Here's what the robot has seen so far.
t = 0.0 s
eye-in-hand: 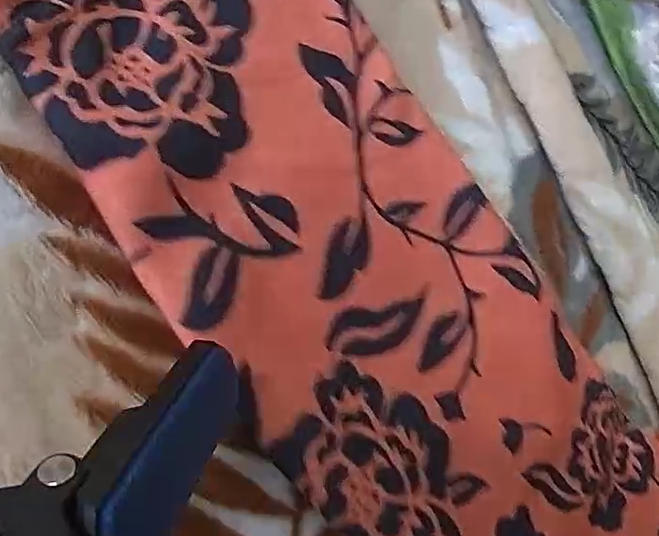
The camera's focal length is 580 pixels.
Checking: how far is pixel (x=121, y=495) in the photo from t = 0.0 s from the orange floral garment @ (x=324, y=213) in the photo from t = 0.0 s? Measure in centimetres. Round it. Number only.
11
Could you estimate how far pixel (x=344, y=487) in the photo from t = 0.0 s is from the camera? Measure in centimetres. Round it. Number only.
15
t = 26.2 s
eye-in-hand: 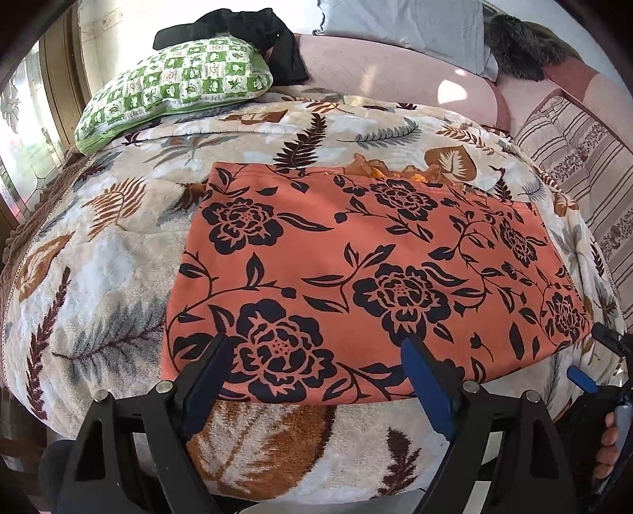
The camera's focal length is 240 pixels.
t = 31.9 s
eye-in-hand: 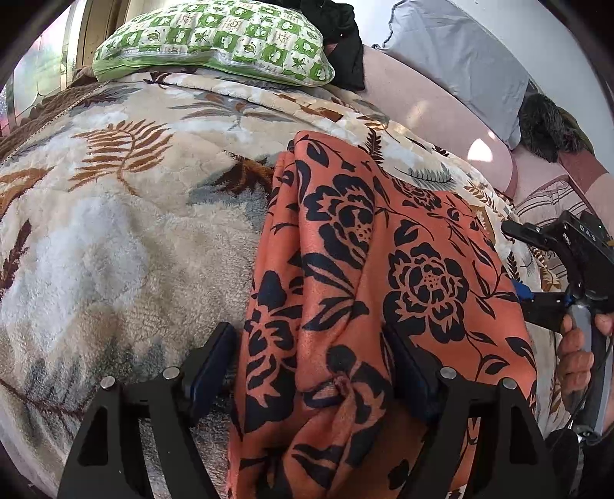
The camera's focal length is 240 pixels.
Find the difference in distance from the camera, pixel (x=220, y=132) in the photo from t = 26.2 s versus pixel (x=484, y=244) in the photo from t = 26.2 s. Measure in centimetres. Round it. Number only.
17
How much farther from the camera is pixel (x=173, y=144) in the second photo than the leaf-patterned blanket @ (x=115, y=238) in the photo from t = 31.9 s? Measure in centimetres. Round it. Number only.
25
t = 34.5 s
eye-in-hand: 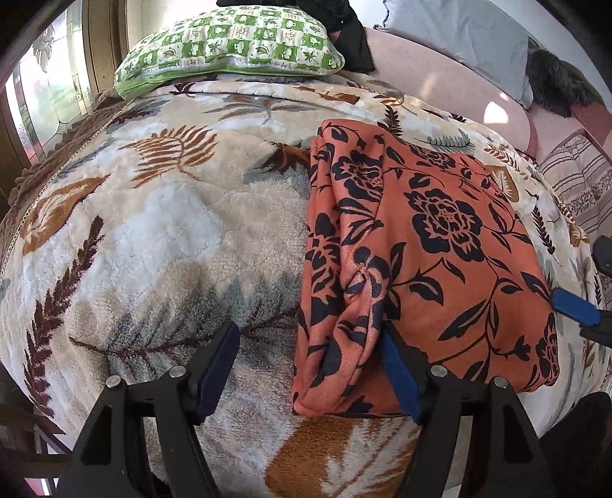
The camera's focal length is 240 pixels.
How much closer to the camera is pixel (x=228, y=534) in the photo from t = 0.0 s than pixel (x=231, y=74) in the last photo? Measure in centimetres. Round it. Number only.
23
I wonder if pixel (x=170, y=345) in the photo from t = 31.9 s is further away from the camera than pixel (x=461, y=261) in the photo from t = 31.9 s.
No
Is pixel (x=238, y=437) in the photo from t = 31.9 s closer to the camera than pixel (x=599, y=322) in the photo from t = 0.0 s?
Yes
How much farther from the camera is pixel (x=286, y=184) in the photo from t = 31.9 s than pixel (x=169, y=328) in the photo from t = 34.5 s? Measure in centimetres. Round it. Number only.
2
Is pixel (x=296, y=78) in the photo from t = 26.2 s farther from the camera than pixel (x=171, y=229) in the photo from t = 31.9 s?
Yes
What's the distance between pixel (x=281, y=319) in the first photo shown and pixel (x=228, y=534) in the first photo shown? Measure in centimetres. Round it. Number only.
6
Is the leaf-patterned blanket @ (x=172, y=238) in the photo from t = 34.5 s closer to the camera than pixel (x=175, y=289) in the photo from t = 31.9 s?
No
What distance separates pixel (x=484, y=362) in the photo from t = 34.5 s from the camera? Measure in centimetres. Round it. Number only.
10
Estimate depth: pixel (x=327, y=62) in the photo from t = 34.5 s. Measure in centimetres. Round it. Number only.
34
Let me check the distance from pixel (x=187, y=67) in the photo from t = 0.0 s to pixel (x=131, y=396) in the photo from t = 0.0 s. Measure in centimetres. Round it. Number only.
9
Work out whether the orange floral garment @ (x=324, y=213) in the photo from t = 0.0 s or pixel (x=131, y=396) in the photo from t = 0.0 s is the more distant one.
orange floral garment @ (x=324, y=213) in the photo from t = 0.0 s
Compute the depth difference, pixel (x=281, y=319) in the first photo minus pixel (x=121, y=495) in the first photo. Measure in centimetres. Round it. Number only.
8
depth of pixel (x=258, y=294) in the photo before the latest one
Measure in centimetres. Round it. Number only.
10
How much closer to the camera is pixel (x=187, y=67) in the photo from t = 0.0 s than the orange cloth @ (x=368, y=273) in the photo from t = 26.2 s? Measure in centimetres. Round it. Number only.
4
